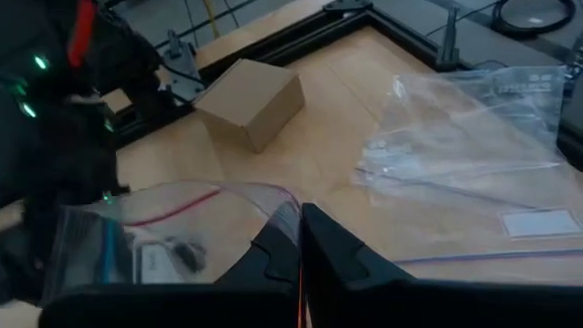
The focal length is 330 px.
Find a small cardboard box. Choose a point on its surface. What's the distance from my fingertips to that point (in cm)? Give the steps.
Where the fingertips would meet: pixel (295, 216), depth: about 10.9 cm
Small cardboard box: pixel (251, 103), depth: about 40.4 cm
Ahead = object depth - fingertip depth = 40.4 - 10.9 = 29.5 cm
Right of the fingertips: about -2.6 cm
Down from the fingertips: about -9.0 cm
Straight-line distance = sqrt(ahead^2 + right^2 + down^2) = sqrt(29.5^2 + (-2.6)^2 + (-9.0)^2) = 31.0 cm
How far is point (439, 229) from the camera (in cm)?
29.1
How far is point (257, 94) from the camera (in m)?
0.412
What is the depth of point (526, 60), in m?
1.317
